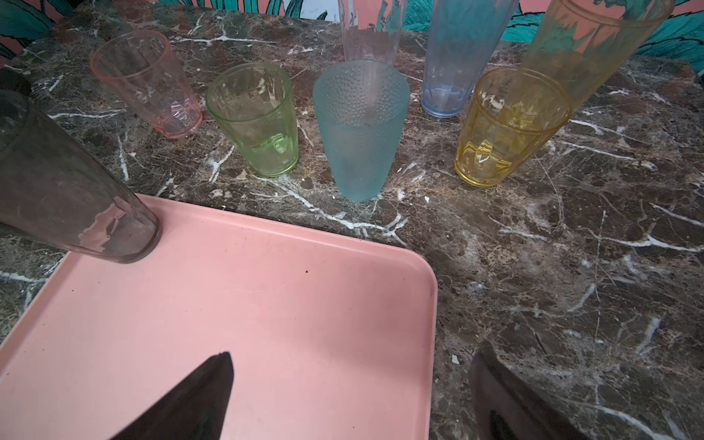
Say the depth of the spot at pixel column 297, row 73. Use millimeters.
About 398 mm from the camera.
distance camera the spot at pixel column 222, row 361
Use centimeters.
It's roughly 9.0 cm from the lens.
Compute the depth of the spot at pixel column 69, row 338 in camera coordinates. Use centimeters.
Looks like 23.6 cm.
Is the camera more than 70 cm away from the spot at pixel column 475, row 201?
No
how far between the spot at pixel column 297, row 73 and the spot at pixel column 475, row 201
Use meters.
Estimated: 0.327 m.
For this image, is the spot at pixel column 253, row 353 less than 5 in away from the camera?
No
